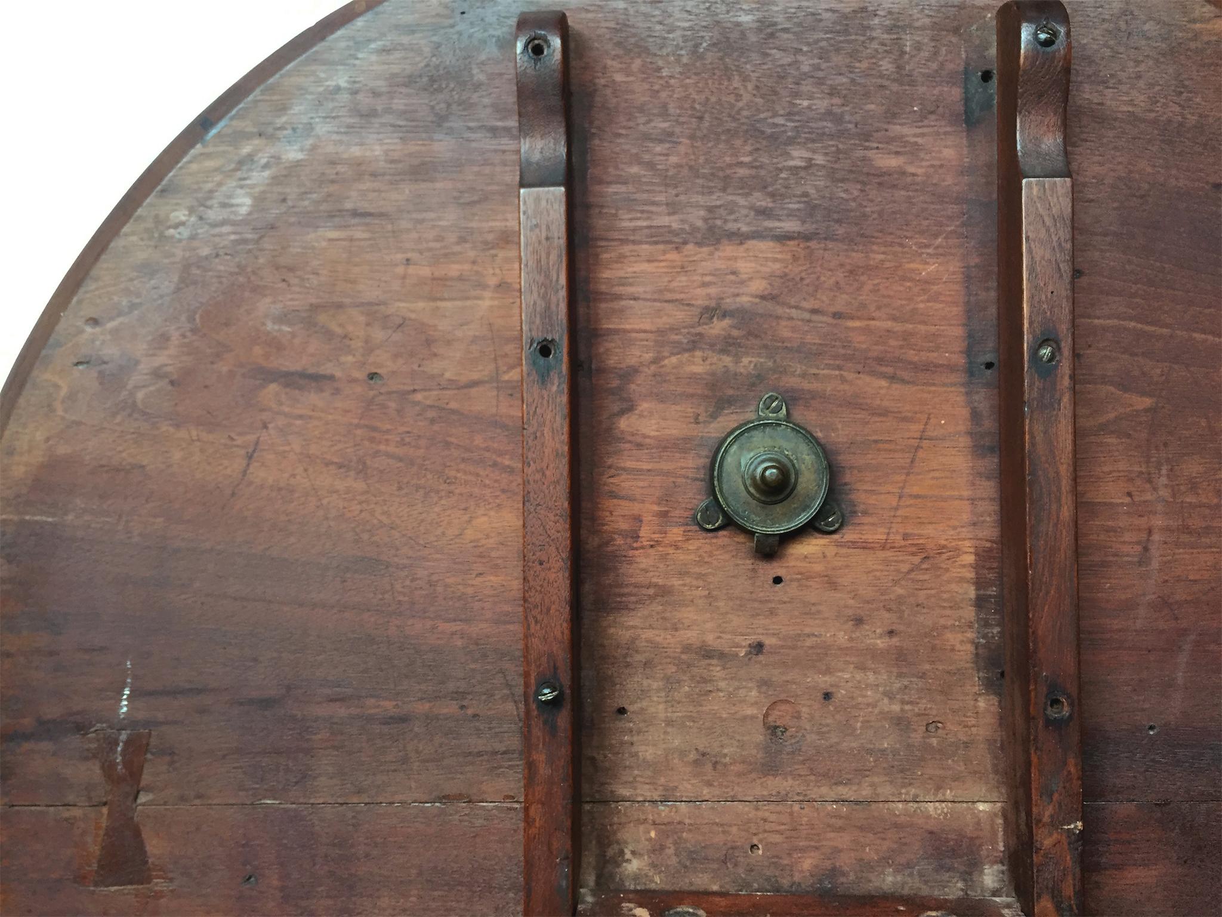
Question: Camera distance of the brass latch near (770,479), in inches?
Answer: about 22.1 in

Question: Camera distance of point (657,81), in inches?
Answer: about 23.2 in

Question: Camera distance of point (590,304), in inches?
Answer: about 23.1 in

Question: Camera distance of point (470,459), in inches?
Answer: about 23.3 in

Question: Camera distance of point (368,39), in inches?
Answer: about 23.4 in

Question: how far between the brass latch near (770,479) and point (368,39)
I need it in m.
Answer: about 0.263 m

